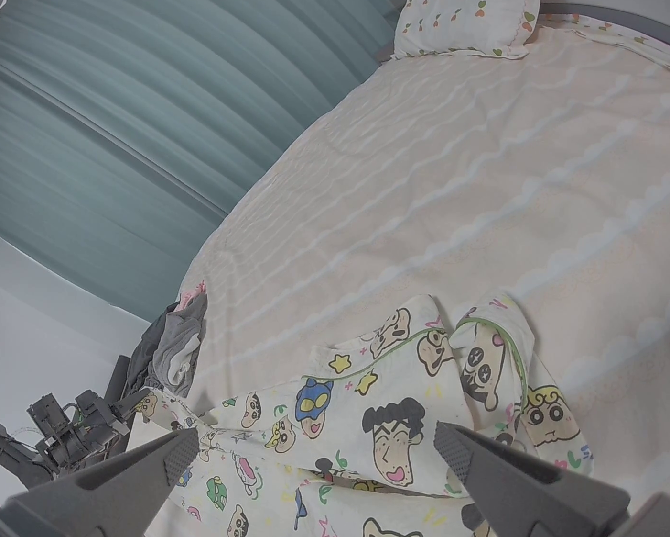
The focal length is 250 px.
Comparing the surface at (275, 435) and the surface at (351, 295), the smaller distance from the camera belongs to the surface at (275, 435).
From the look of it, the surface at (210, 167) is 1409 millimetres from the camera.
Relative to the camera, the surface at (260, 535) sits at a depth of 154 millimetres.
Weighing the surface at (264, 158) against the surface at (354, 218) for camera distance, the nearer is the surface at (354, 218).
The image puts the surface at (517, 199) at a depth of 206 millimetres.
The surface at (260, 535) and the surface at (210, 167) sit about 1702 millimetres from each other.
